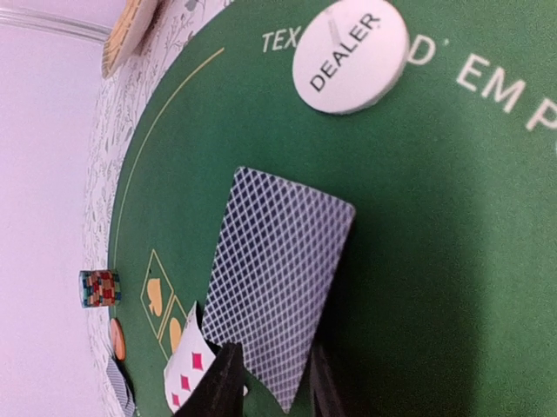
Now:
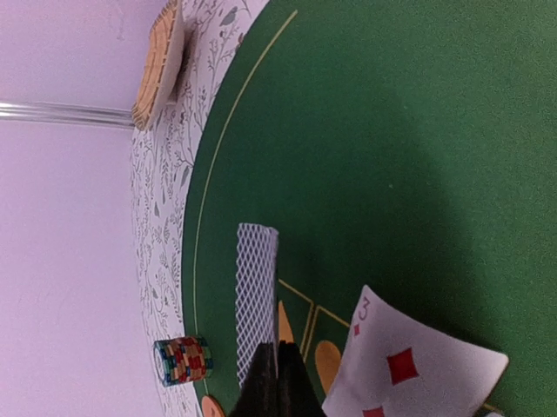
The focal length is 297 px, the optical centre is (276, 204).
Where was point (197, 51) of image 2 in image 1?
[165, 18]
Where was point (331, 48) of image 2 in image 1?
[226, 111]
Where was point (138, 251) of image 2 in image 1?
[89, 170]
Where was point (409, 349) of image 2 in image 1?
[200, 354]
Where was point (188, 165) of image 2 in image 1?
[132, 127]
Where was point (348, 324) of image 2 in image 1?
[186, 316]
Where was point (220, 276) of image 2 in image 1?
[132, 237]
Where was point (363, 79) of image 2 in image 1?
[231, 159]
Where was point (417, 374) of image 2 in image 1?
[202, 369]
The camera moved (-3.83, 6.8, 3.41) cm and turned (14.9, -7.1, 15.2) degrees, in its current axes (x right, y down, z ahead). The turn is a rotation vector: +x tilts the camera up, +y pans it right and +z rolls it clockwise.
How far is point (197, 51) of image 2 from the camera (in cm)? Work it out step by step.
In image 1: (165, 18)
Lens distortion: too large to triangulate
Depth ≈ 27.2 cm
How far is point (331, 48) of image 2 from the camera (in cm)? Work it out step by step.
In image 1: (226, 111)
Lens distortion: too large to triangulate
Depth ≈ 12.1 cm
